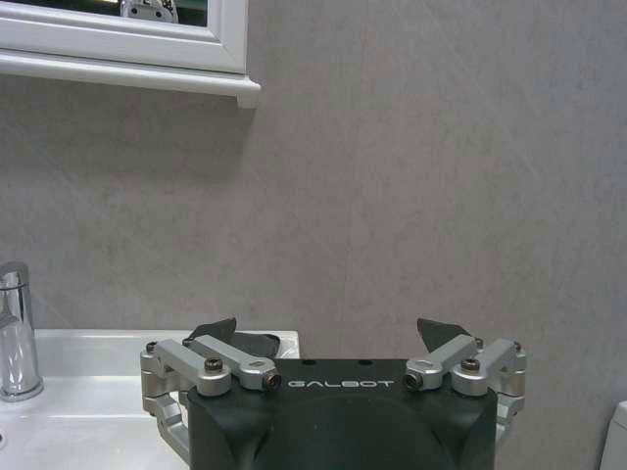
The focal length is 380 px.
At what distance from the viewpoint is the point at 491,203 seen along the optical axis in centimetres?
68.3

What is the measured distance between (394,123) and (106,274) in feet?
1.711

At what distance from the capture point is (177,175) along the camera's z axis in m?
0.589

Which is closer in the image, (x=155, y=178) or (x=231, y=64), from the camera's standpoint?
(x=231, y=64)

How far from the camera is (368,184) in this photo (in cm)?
64.2

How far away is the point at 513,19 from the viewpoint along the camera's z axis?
2.077 ft

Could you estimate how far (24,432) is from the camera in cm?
49.6

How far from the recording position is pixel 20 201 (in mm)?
559

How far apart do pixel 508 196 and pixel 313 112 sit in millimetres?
384

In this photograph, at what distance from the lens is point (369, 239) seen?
660mm

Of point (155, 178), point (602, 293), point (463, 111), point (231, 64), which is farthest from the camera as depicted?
point (602, 293)

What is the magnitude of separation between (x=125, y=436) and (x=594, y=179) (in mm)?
887

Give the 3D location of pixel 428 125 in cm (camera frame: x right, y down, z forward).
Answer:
(20.1, -18.8, 64.1)

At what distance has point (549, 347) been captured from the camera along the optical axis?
0.756 m

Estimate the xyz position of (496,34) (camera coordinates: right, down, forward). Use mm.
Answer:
(313, -339, 633)

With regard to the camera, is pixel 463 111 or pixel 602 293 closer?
pixel 463 111

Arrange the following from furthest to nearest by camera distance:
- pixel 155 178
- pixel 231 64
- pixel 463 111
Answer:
pixel 463 111 → pixel 155 178 → pixel 231 64

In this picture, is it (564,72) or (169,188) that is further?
(564,72)

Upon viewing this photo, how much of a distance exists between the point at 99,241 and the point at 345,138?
418 millimetres

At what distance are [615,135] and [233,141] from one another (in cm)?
69.3

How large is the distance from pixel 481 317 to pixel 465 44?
48.5 centimetres

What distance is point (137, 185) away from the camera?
582mm

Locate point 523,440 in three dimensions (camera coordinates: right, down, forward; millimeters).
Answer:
(447, 422, 788)
